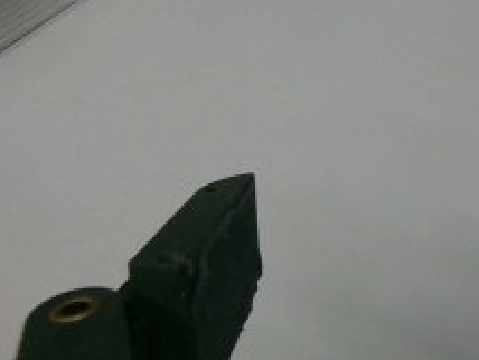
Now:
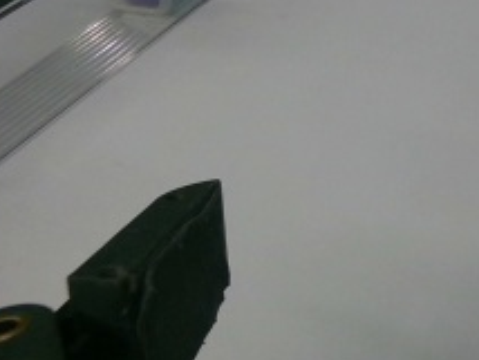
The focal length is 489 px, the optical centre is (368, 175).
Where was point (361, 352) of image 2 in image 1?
[332, 312]
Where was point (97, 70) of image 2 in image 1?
[55, 0]
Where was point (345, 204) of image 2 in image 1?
[323, 158]
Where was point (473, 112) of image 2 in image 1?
[462, 70]
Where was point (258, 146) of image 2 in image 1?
[231, 91]
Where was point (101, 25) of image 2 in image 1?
out of view
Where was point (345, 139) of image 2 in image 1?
[326, 90]
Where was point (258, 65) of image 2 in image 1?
[235, 6]
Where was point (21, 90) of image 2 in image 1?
out of view
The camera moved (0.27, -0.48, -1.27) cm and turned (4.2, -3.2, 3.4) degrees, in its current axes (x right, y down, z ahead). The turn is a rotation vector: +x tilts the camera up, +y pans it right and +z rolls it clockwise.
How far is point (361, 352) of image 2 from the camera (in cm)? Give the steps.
In image 1: (332, 312)
Lens distortion: small
Corrected for the turn = (332, 312) rotated by (-4.2, 3.2, -3.4) degrees = (368, 352)
Shift in x = 368 - 361 = 7 px, too small to triangulate
Depth by eye ~ 17.5 cm
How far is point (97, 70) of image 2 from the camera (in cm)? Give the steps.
In image 1: (55, 0)
Lens distortion: small
Corrected for the turn = (55, 0) rotated by (-4.2, 3.2, -3.4) degrees = (90, 61)
Shift in y = 61 - 70 = -9 px, too small to triangulate
Depth by eye ~ 36.5 cm
